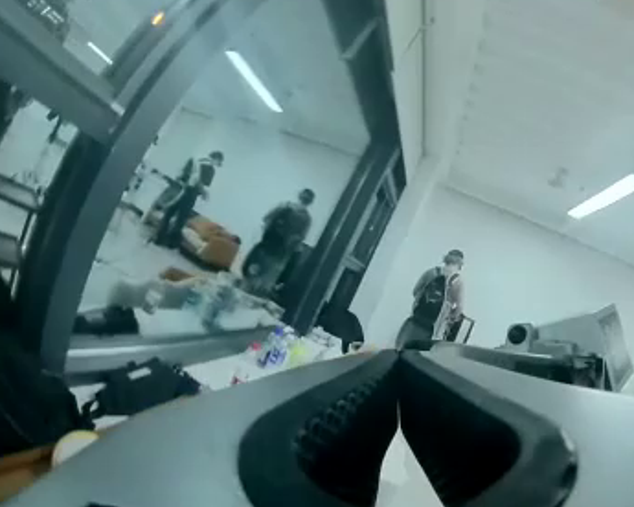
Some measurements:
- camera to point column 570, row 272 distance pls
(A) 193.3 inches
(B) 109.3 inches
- (B) 109.3 inches
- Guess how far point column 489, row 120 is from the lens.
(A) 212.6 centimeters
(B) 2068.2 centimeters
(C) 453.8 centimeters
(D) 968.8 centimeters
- (A) 212.6 centimeters
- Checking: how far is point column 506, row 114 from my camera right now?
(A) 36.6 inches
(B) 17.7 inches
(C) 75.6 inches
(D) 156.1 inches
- (C) 75.6 inches
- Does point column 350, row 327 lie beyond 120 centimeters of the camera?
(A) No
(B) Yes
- (B) Yes
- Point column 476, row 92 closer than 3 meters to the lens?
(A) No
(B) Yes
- (B) Yes
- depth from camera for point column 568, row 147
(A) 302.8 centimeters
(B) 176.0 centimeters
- (B) 176.0 centimeters
